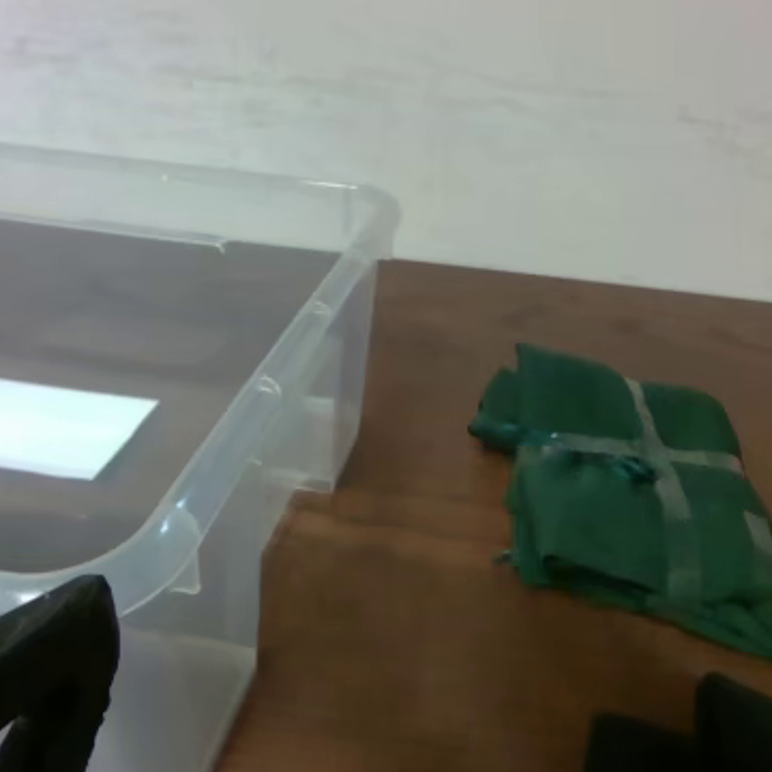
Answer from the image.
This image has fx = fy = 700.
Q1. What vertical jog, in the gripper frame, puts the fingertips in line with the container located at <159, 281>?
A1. 1.7 in down.

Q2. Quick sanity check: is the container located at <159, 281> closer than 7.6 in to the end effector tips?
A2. No.

